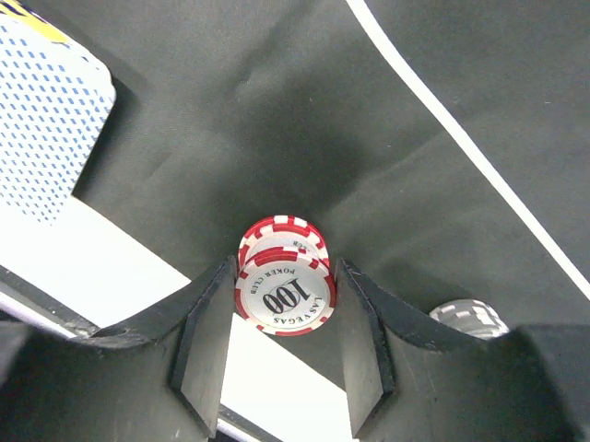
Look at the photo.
Input: Does pixel column 370, row 299 appear closer to the camera than pixel column 15, row 157 in this picture?
Output: yep
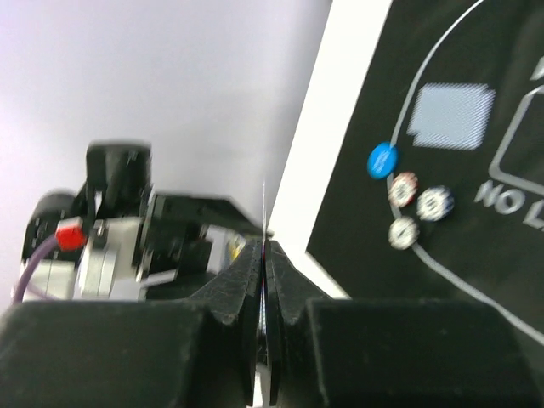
Input: Does pixel column 14, row 269 appear closer to the camera than pixel column 15, row 15 in this picture?
Output: nope
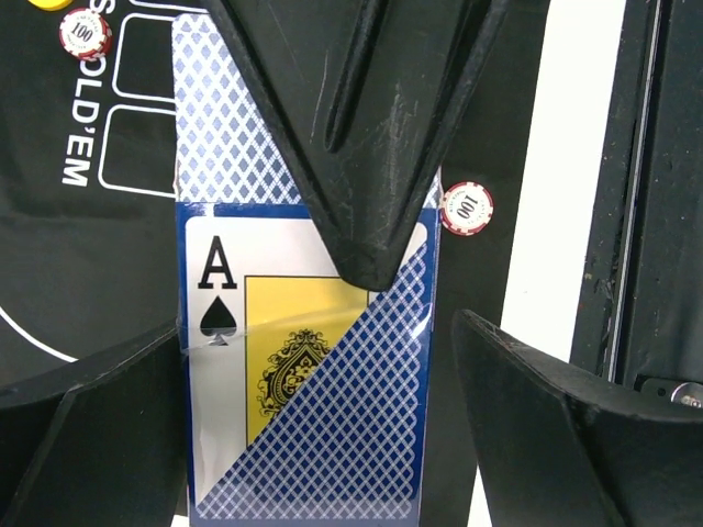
Input: Does pixel column 363, row 189 appear closer to the camera than pixel column 432, row 463 in this picture?
Output: yep
